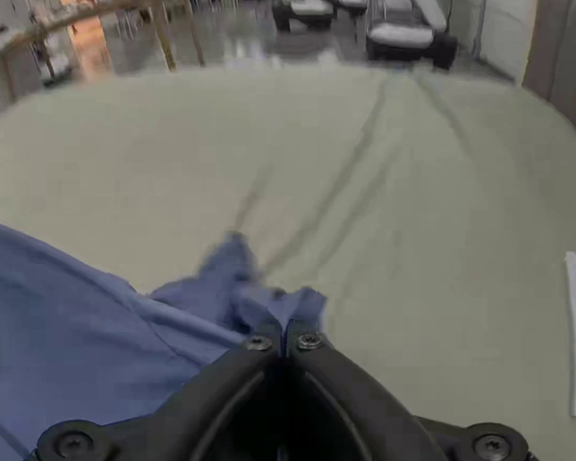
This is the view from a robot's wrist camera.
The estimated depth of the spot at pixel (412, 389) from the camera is 221 mm.
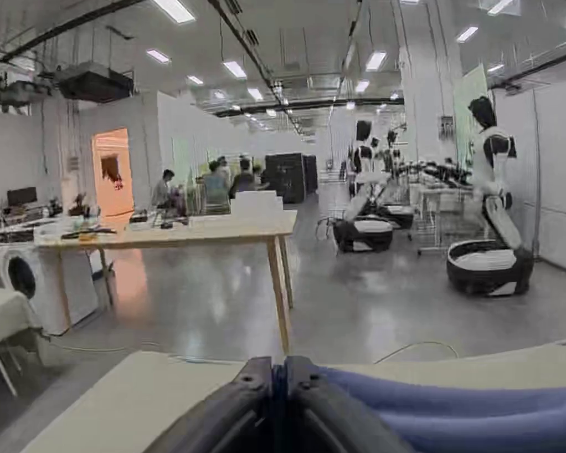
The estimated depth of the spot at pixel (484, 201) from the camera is 2132 mm.
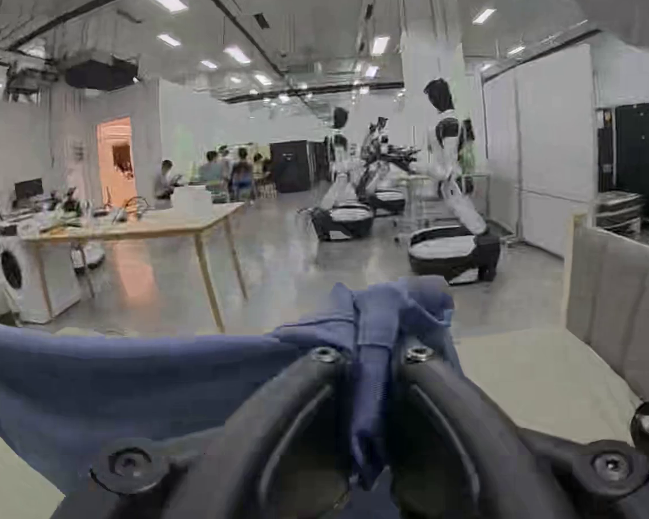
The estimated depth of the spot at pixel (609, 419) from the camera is 476 mm.
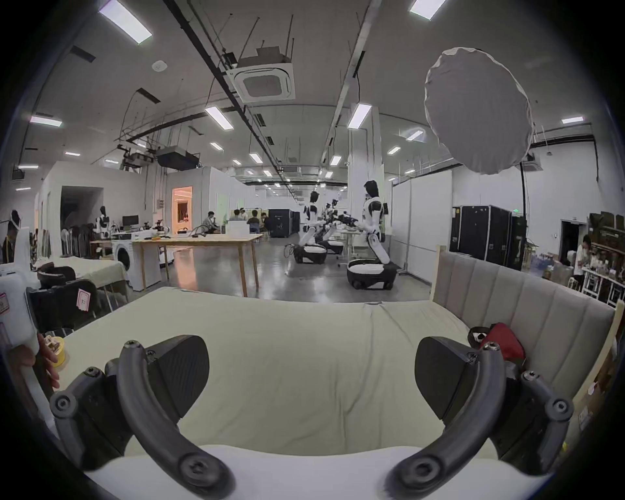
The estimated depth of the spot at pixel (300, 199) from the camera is 7711 mm.
